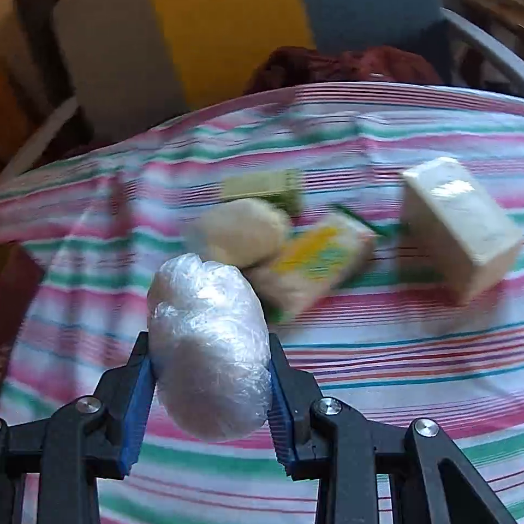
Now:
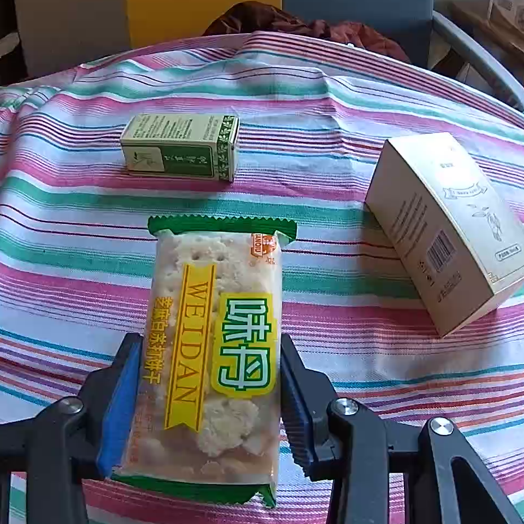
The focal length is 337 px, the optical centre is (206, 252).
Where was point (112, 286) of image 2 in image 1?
hidden
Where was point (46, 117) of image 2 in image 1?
[148, 182]
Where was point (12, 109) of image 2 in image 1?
[108, 175]
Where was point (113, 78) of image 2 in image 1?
[193, 143]
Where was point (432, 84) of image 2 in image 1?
[448, 99]
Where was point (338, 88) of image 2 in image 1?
[370, 125]
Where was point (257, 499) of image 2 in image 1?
hidden
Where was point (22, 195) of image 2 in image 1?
[146, 245]
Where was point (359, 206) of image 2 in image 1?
[396, 221]
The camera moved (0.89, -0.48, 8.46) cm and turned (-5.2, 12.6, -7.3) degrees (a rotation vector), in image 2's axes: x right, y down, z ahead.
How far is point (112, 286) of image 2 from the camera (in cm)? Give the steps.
Match in image 1: hidden, so can't triangulate
Depth ≈ 17.0 cm
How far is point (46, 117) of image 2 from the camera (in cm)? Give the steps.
Match in image 1: (148, 182)
Lens distortion: too large to triangulate
Depth ≈ 25.3 cm
